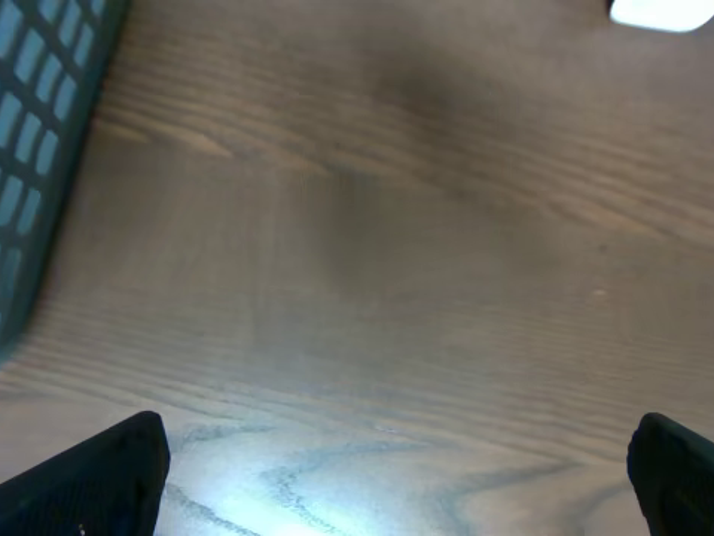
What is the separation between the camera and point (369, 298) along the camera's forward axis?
1.140 feet

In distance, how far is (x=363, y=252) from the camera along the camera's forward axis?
1.155 ft

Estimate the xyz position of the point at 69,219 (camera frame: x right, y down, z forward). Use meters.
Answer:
(-0.196, -0.033, 0.347)

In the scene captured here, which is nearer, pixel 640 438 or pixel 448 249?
pixel 640 438

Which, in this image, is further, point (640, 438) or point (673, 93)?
point (673, 93)

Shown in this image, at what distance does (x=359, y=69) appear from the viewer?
37.2cm

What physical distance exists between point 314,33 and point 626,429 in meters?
0.38

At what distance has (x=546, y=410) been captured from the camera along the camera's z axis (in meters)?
0.34

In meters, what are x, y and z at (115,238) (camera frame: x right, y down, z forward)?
(-0.165, -0.020, 0.346)

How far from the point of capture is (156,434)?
0.10 m

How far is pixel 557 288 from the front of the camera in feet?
1.16

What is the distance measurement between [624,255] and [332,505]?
0.28 metres

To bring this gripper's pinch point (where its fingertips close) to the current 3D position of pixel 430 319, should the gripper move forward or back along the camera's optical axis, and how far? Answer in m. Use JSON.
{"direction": "forward", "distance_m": 0.252}

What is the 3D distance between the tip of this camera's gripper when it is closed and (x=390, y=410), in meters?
0.25

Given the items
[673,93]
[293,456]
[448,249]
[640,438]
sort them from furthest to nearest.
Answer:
[673,93] → [448,249] → [293,456] → [640,438]

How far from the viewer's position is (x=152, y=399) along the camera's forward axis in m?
0.33

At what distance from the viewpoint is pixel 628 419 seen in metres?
0.34

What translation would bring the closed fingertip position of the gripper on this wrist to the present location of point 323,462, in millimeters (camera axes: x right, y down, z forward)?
(-29, 98, 235)

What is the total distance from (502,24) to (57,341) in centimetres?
40.4

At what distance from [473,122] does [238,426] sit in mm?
280

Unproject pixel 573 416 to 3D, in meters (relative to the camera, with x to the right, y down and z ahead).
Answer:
(0.159, 0.109, 0.341)

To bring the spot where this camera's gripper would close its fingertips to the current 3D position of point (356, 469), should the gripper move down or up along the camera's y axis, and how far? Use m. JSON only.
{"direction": "down", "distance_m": 0.104}

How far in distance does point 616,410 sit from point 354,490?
200mm

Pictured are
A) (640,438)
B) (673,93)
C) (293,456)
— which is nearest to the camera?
(640,438)

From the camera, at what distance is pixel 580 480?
1.099 ft

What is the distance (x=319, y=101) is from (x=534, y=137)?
0.558ft

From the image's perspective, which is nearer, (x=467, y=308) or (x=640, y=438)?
(x=640, y=438)
